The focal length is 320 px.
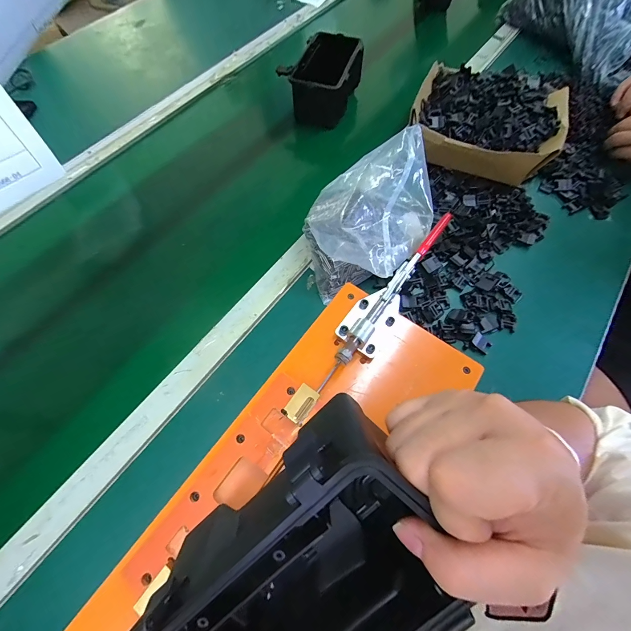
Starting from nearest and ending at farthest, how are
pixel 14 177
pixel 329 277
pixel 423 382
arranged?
pixel 14 177 → pixel 423 382 → pixel 329 277

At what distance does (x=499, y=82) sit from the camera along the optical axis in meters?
0.517

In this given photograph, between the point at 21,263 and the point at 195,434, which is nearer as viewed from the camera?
the point at 195,434

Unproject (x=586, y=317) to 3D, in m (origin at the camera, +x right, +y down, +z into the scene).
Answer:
(0.435, 0.003, 0.507)

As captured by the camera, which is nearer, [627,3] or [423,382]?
[423,382]

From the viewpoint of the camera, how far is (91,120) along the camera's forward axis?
71.8cm

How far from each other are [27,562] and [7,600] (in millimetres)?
30

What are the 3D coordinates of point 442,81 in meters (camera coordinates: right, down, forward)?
(0.223, -0.409, 0.552)

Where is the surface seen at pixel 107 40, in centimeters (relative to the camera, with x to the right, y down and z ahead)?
(-46.5, -61.6, 70.7)

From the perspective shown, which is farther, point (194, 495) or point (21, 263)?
point (21, 263)

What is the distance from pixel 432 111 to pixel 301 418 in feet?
1.796

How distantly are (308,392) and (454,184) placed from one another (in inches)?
17.46

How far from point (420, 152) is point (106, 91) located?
0.753 meters

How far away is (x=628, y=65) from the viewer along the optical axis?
58.0 cm

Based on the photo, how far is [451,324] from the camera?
433 mm

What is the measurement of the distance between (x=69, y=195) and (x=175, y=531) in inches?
44.59

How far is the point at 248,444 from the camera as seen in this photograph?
10.96 inches

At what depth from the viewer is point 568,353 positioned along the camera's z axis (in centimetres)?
49.0

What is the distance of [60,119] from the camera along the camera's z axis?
686mm

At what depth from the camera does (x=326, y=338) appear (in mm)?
349

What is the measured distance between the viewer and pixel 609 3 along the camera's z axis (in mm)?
582

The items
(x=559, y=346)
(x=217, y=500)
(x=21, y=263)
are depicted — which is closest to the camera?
(x=217, y=500)

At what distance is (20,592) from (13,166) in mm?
402
